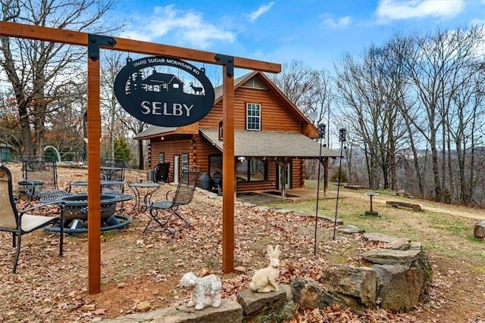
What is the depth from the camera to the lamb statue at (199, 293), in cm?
229.7
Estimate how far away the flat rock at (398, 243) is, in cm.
446.9
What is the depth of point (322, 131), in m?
5.44
